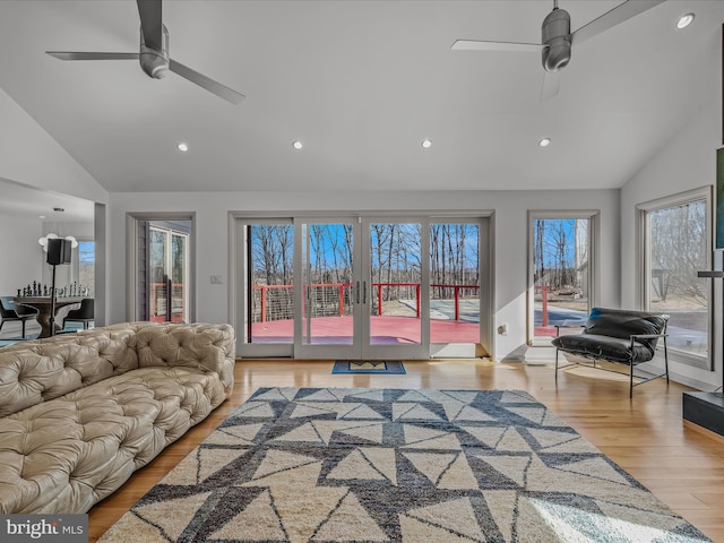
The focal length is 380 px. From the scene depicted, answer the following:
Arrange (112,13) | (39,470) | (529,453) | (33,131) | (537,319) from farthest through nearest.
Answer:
1. (537,319)
2. (33,131)
3. (112,13)
4. (529,453)
5. (39,470)

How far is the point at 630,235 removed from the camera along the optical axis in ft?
15.7

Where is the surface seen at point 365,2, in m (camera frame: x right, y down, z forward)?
(0.03, -2.02, 2.90)

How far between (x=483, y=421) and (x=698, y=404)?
5.22ft

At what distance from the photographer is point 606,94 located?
144 inches

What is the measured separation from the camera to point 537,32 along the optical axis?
3107mm

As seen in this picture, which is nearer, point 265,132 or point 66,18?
point 66,18

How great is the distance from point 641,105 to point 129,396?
5.07m

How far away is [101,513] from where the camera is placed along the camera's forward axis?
1903 mm

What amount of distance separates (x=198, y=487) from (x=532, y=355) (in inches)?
169

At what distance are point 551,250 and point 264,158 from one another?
153 inches

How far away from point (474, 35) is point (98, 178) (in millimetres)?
4655

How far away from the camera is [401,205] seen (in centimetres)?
509

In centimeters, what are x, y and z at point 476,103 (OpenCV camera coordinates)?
(113, -166, 380)

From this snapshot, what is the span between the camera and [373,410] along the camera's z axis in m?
3.25

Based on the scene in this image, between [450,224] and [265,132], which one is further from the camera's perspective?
[450,224]

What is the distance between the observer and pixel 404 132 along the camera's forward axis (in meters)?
4.18

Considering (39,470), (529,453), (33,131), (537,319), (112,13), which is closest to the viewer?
(39,470)

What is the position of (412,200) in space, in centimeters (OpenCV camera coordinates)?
(67, -94, 509)

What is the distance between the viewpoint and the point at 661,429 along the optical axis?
2.91m

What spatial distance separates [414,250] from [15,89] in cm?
452

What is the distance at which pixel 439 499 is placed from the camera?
1983 millimetres

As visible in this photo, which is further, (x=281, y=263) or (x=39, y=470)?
(x=281, y=263)
